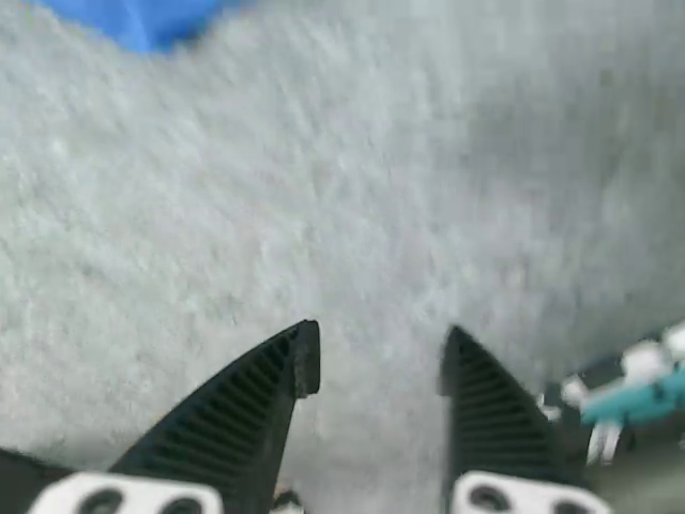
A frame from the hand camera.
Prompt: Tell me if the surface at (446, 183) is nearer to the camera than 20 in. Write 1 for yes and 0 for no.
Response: 1

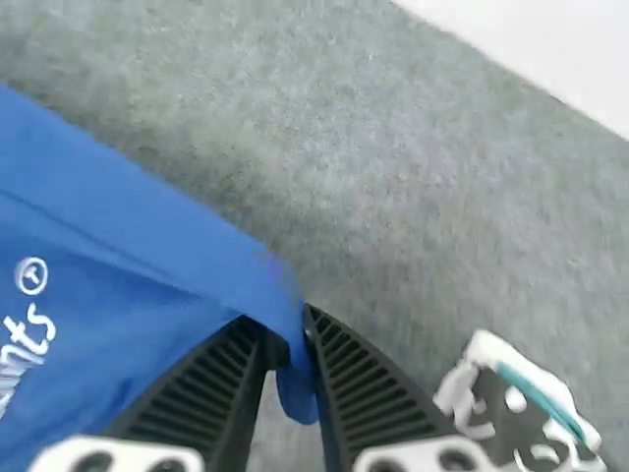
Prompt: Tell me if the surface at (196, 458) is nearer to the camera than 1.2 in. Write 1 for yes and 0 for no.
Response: 0

